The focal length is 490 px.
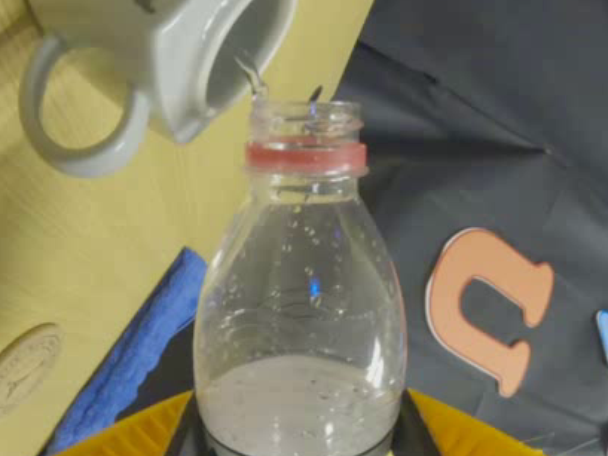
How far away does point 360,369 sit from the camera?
0.383 ft

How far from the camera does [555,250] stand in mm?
849

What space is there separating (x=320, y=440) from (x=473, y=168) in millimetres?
826

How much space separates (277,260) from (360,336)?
0.029 m

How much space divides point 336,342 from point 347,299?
1.2 cm

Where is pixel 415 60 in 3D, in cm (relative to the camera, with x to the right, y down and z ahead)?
(22.8, -38.8, 92.8)

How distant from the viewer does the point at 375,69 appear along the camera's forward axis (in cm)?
88.3

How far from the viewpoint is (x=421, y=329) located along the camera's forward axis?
785 millimetres

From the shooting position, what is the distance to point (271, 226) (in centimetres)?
11.9

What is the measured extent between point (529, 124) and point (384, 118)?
0.322m

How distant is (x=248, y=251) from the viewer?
12.0cm

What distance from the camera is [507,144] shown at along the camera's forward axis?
88.0 centimetres

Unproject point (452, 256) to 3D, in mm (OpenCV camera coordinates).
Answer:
(256, 54, 816)

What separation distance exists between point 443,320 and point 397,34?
634mm

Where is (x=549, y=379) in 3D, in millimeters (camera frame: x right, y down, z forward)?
(453, 316, 784)

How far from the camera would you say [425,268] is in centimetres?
81.0

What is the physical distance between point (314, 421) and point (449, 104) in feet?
2.864

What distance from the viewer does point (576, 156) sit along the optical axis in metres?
0.917
